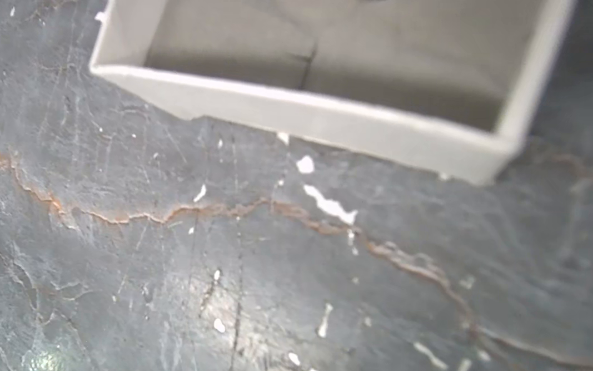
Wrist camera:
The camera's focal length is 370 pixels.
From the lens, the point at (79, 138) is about 12 cm away.
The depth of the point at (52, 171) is 13 cm.
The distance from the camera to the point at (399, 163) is 9 cm.
